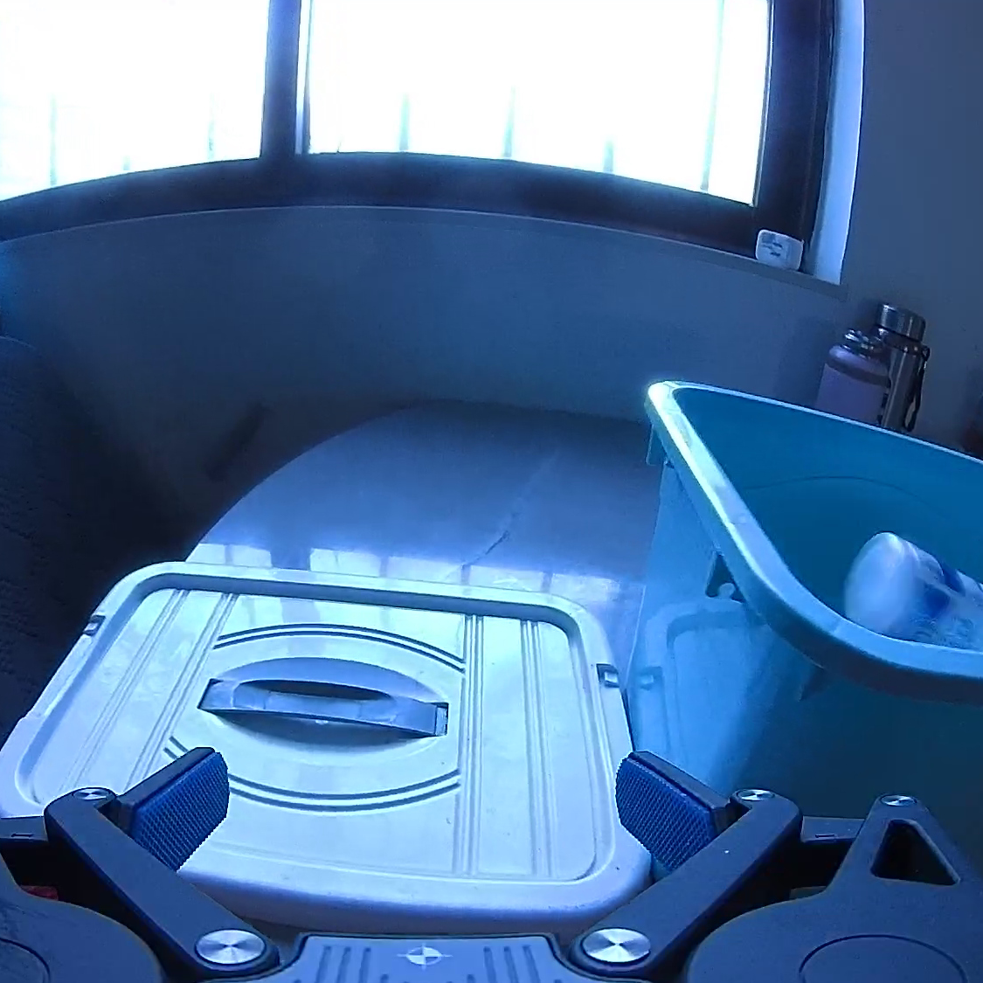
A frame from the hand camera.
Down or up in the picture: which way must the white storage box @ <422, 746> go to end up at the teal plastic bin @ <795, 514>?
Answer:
Up
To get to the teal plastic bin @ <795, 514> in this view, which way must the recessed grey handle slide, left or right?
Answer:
Right
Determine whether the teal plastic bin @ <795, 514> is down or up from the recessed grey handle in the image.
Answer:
Up
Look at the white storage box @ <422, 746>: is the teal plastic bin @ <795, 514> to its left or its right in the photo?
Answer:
Right
